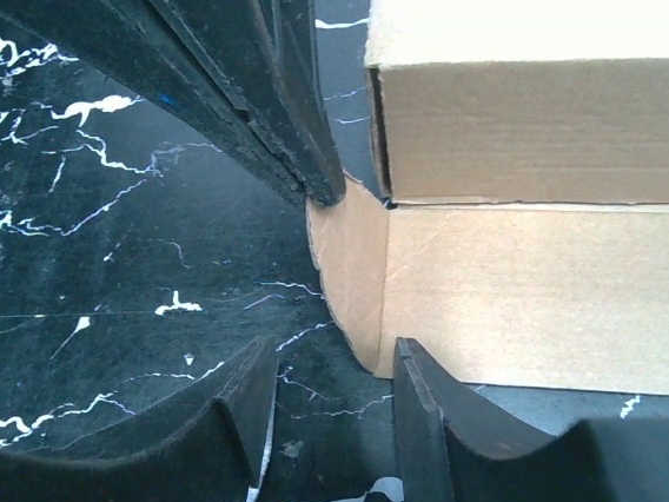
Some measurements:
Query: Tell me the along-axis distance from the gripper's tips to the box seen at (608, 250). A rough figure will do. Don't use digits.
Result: Three centimetres.
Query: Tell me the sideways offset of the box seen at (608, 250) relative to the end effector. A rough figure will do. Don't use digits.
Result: Nine centimetres right.
